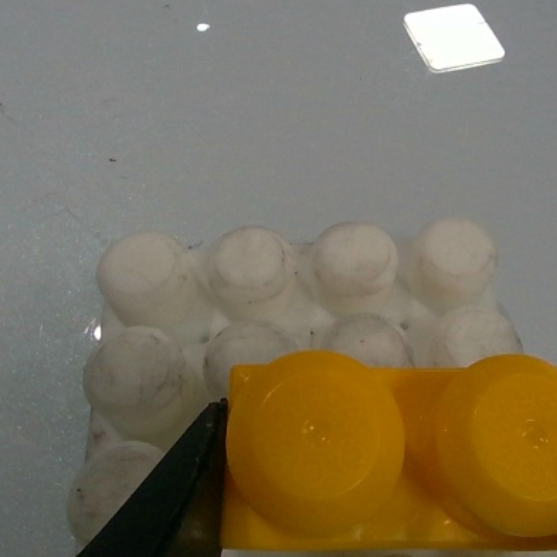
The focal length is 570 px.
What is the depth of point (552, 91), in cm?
24.5
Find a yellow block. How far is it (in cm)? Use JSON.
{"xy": [352, 455], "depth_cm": 7.8}
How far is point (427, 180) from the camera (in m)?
0.216
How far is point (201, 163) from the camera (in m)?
0.216
